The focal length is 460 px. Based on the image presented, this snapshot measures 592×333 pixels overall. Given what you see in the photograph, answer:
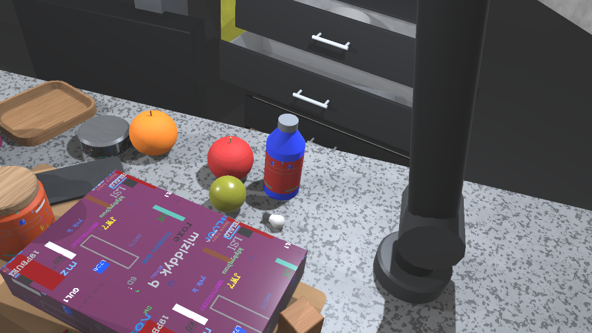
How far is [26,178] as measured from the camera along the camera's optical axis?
0.60 metres

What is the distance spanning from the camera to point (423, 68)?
44.0cm

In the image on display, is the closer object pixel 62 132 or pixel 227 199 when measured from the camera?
pixel 227 199

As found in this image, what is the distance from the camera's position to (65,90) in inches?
35.70

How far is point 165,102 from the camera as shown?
75.30 inches

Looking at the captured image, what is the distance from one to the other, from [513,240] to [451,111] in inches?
15.08

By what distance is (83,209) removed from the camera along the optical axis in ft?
2.05

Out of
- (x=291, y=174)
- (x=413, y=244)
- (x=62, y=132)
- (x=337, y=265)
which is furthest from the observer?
(x=62, y=132)

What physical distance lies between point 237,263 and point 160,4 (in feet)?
4.70

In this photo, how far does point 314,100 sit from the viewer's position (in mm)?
1352

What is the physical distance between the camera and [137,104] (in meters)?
0.90

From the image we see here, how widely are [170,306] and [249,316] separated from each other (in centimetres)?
9.2

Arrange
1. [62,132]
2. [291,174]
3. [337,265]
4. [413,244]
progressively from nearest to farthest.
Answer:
[413,244], [337,265], [291,174], [62,132]

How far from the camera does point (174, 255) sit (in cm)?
58.5

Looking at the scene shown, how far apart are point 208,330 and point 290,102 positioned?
3.287 ft

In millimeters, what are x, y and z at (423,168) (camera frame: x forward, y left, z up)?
(510, -140, -2)

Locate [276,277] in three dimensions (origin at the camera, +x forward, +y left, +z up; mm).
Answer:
(576, 24, -138)

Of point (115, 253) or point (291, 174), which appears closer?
point (115, 253)

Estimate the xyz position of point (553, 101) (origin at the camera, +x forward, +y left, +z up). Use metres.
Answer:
(2.527, -1.404, 0.355)

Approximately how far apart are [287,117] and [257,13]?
0.84 meters

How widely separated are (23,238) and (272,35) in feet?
3.33

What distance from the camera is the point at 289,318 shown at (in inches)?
21.82
